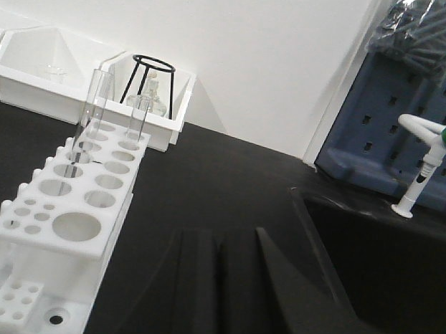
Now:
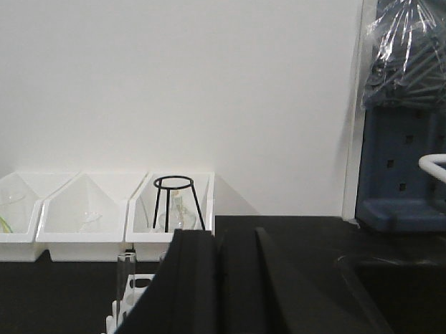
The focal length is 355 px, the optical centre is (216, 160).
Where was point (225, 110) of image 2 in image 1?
[228, 10]
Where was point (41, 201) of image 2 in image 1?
[4, 30]
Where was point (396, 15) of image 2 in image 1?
out of view
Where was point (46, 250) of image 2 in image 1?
out of view
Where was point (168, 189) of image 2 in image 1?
[148, 66]
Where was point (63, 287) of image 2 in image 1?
[7, 125]
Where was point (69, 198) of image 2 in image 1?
[34, 43]
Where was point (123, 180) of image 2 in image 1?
[97, 49]
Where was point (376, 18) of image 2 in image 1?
out of view
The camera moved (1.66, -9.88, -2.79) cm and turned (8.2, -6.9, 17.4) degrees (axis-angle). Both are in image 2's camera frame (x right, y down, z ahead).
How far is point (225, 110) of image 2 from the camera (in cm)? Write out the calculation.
Match in image 1: (228, 10)
Lens distortion: small
Without the rotation = (228, 10) rotated by (-8.2, 6.9, -17.4) degrees = (233, 63)
Shift in y = 63 − 110 = -47 px
Pixels from centre = 63 − 160 = -97 px
Depth = (focal length × move down − pixels from centre × move ahead) / shift = (355 × (-9.88) − (-97) × (-2.79)) / (-47) = (-3507.4 − 270.63) / (-47) = -3778.03 / (-47) = 80.4 cm
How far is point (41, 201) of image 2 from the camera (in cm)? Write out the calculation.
Match in image 1: (4, 30)
Lens distortion: small
Without the rotation = (4, 30) rotated by (-8.2, 6.9, -17.4) degrees = (44, 147)
Shift in y = 147 − 201 = -54 px
Pixels from centre = 147 − 160 = -13 px
Depth = (focal length × move down − pixels from centre × move ahead) / shift = (355 × (-9.88) − (-13) × (-2.79)) / (-54) = (-3507.4 − 36.27) / (-54) = -3543.67 / (-54) = 65.6 cm
